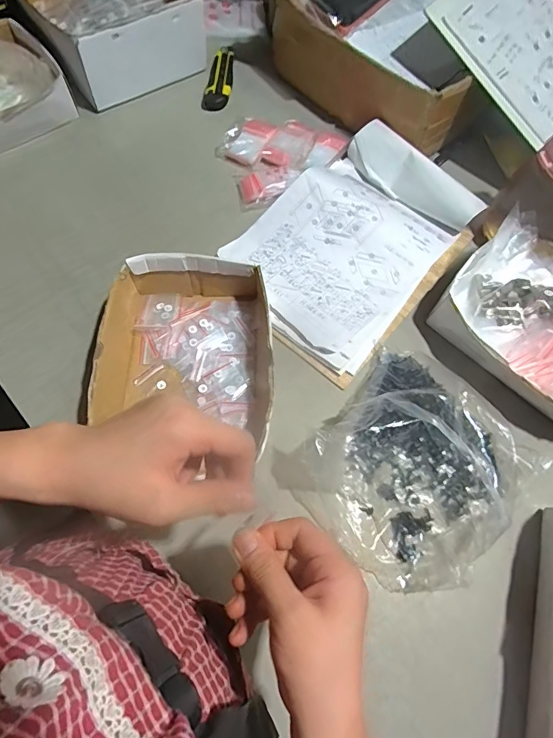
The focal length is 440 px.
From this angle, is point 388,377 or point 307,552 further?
point 388,377

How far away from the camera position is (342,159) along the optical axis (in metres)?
0.655

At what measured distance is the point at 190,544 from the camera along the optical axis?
45.4cm

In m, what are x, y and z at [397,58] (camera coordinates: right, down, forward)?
(0.173, -0.443, 0.631)

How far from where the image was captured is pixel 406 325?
1.871ft

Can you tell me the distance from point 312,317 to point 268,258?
103 millimetres

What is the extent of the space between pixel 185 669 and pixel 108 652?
3.58 inches

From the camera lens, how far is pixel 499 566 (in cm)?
46.7

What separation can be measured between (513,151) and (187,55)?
0.526m

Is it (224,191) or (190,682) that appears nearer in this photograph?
(190,682)

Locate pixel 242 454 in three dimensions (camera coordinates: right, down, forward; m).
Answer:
(-0.023, 0.057, 0.298)

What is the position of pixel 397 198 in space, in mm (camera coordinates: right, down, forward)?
(174, -246, 639)

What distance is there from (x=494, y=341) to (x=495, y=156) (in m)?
0.348

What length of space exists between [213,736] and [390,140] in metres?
0.683

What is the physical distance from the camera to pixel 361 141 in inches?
25.12

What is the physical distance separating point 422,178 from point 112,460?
0.556m

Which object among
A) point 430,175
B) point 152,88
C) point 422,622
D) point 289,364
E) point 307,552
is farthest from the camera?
point 152,88

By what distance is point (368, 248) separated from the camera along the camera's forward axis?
588 millimetres

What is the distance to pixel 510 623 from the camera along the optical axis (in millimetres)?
447

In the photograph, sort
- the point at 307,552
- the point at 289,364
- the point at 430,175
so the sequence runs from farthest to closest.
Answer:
the point at 430,175 > the point at 289,364 > the point at 307,552

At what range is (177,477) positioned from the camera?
0.905 feet

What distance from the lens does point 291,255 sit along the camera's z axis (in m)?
0.590
